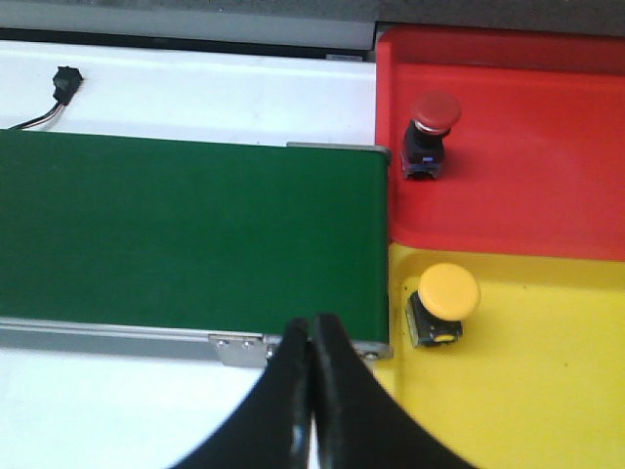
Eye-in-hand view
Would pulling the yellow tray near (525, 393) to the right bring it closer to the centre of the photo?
No.
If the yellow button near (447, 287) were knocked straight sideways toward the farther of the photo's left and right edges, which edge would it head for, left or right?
Left.
